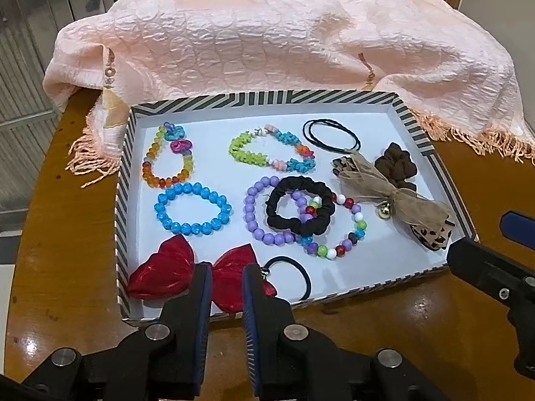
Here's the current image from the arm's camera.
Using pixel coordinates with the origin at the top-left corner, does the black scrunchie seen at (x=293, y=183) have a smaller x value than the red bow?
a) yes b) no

b) no

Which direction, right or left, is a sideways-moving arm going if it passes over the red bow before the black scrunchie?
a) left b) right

b) right

